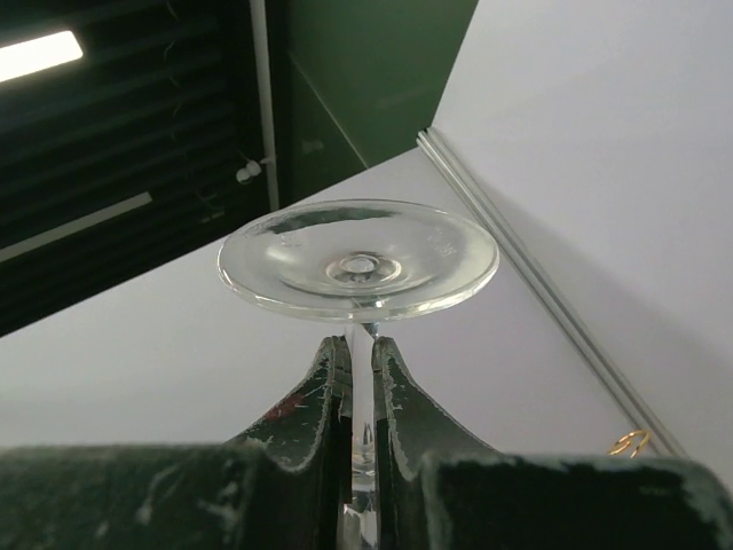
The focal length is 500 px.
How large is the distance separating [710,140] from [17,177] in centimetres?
218.9

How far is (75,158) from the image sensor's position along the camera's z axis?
6.477 feet

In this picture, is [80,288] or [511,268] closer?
[511,268]

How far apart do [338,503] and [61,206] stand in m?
2.432

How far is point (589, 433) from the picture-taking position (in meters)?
0.817

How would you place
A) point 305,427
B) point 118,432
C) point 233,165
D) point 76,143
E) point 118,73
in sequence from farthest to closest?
point 233,165 > point 76,143 > point 118,73 > point 118,432 > point 305,427

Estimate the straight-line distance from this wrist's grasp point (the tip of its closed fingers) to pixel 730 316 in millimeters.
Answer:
663

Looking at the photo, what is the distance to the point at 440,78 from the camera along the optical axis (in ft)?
4.000

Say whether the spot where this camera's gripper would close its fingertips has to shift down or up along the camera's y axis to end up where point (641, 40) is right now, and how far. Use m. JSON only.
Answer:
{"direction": "up", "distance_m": 0.291}

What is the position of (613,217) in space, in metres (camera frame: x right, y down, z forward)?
(0.360, -0.084, 0.710)

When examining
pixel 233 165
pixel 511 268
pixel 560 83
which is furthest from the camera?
pixel 233 165

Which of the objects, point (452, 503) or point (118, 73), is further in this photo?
point (118, 73)

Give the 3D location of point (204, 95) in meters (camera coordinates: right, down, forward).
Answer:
(-0.680, -0.754, 2.097)

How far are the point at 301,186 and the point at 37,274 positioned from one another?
1.306 m

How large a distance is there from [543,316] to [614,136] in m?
0.356

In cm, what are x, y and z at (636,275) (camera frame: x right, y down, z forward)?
(40.2, 0.1, 72.3)

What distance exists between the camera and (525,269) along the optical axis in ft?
2.957

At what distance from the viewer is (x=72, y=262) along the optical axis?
2.376 meters

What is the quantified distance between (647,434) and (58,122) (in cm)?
205.8

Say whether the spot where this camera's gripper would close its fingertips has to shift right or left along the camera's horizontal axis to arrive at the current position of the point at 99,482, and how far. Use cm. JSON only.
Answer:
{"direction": "left", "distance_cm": 1.7}

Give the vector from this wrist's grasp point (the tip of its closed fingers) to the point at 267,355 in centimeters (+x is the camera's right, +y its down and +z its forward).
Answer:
(-16.3, 11.2, 67.4)

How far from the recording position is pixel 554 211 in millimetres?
811

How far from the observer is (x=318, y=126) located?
2.029 meters

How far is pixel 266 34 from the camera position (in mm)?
1850

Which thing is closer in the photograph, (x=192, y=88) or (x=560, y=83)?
(x=560, y=83)

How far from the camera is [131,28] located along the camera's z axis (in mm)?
1726

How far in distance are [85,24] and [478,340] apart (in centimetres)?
162.4
